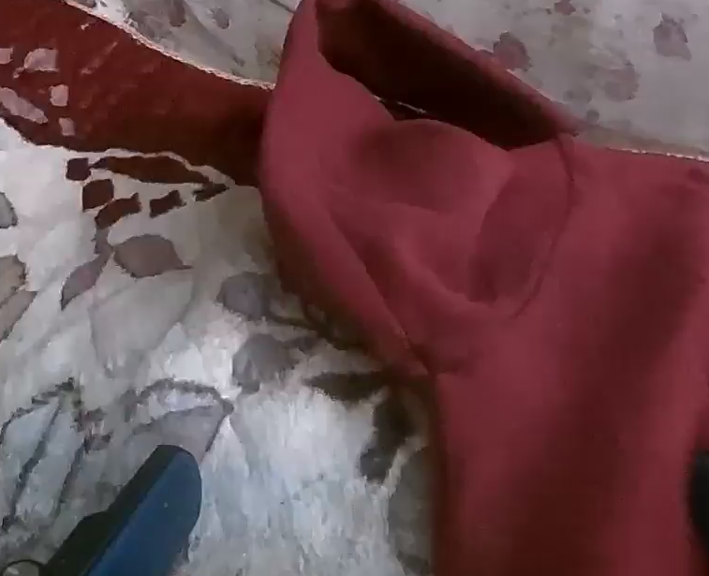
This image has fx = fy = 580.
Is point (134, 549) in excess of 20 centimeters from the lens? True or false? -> false
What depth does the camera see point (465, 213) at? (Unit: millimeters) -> 216 millimeters
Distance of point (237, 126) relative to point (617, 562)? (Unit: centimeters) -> 34.4 centimeters
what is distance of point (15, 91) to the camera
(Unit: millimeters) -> 322 millimeters
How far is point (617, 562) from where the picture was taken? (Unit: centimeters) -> 12.5 centimeters
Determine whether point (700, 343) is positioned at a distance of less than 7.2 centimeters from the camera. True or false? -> false
